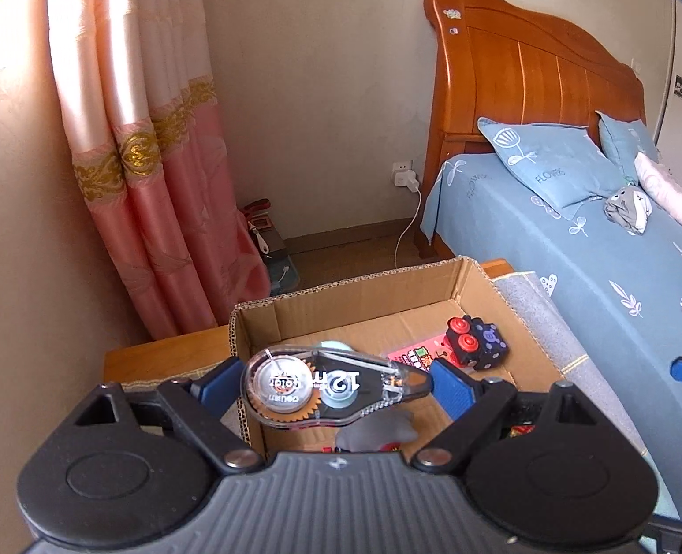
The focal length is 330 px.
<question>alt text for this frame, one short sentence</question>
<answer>A gripper holds a correction tape dispenser over an open box in a bedroom.</answer>
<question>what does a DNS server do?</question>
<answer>It translates domain names into IP addresses.</answer>
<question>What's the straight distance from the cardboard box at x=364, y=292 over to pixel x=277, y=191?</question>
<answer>86.5 centimetres.</answer>
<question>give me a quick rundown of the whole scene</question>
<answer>A black gripper with blue finger pads is holding a clear and dark correction tape dispenser above an open cardboard box with a few small items in it. Behind it is a bedroom with a wooden headboard, blue bedding and pillows on the right. Pink curtains with gold trim hang on the left, and a white plug sits in a wall outlet near the bed.</answer>
